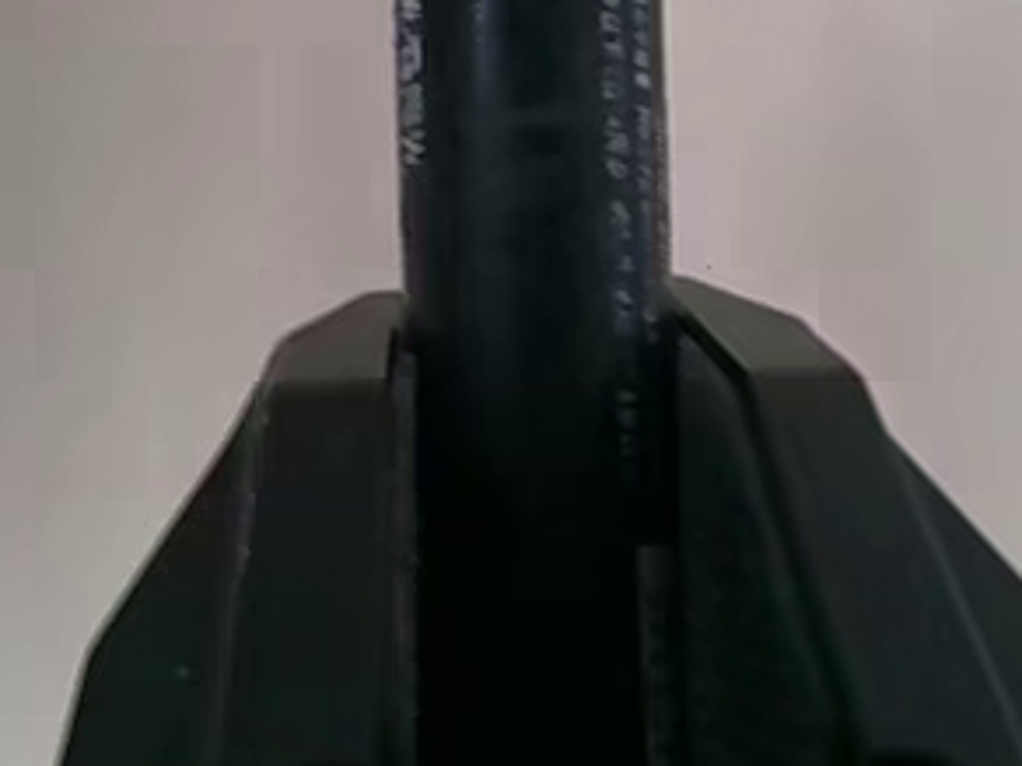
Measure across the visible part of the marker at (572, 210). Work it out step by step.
Real size ≈ 1.6 cm
Edges: (405, 218), (667, 206)
Size in the image = √((667 - 405)² + (218 - 206)²) = 262 px
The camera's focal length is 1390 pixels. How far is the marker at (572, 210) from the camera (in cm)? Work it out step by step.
Depth = focal length · real size / size in the image = 1390 · 1.6 / 262 = 8.5 cm
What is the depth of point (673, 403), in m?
0.083
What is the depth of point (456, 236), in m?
0.082
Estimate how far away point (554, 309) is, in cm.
8.1
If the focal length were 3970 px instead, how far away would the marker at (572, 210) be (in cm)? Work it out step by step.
Depth = focal length · real size / size in the image = 3970 · 1.6 / 262 = 24.2 cm
